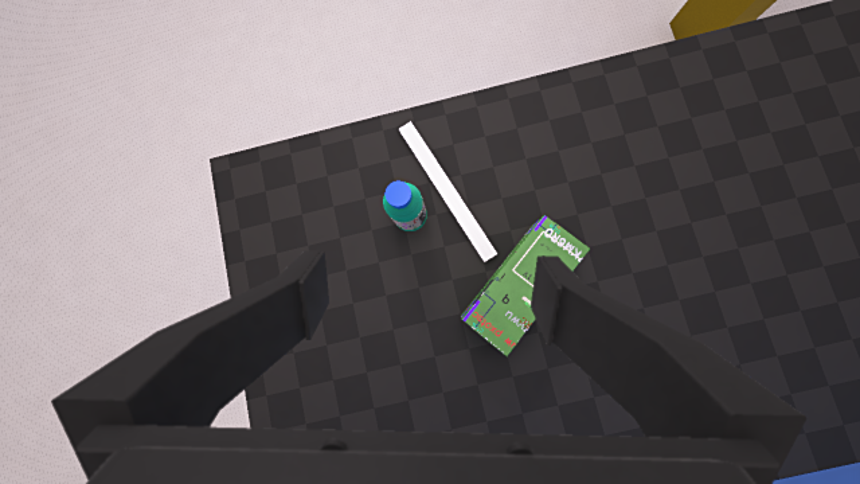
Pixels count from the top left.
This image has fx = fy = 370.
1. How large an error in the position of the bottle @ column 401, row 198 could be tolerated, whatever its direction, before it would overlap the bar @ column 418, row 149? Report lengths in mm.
29
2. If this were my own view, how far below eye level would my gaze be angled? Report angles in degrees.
81
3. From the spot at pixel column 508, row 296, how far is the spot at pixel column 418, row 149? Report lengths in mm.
253
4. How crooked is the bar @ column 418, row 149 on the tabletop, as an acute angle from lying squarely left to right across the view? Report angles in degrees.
58
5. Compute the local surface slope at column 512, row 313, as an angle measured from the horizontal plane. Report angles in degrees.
0
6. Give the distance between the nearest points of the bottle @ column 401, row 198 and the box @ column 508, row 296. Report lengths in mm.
124
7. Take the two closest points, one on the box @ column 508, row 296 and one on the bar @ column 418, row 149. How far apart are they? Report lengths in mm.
14
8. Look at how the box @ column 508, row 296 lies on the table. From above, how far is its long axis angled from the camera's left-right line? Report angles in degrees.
51
